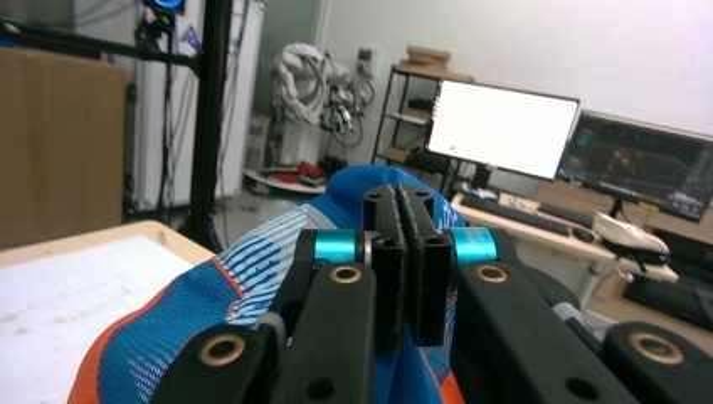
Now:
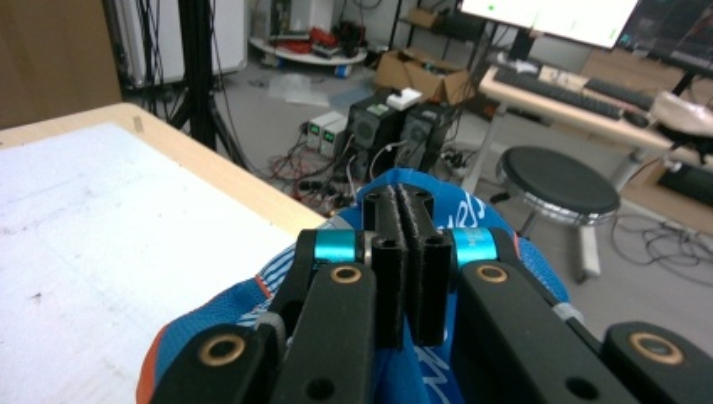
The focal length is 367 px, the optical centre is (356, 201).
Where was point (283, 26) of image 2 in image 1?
[274, 159]
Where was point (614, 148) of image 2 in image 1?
[575, 263]
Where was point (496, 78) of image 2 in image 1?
[463, 202]
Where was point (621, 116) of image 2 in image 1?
[570, 233]
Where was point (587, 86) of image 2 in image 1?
[539, 209]
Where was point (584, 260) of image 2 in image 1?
hidden
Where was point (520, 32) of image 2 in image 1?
[479, 167]
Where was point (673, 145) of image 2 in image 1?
[616, 257]
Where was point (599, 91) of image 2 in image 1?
[549, 213]
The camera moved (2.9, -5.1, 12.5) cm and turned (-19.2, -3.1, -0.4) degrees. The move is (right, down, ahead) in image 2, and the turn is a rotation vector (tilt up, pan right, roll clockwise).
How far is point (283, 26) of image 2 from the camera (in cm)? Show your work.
Match in image 1: (274, 159)
Lens distortion: small
Without the rotation = (274, 159) rotated by (19.2, 3.1, 0.4) degrees = (288, 25)
Disparity in x = 288 − 283 = 5 px, too small to triangulate
Depth ≈ 292.0 cm
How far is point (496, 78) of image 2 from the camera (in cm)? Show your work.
Match in image 1: (463, 202)
Lens distortion: small
Without the rotation = (463, 202) rotated by (19.2, 3.1, 0.4) degrees = (492, 74)
Disparity in x = 492 − 496 = -4 px, too small to triangulate
Depth ≈ 132.4 cm
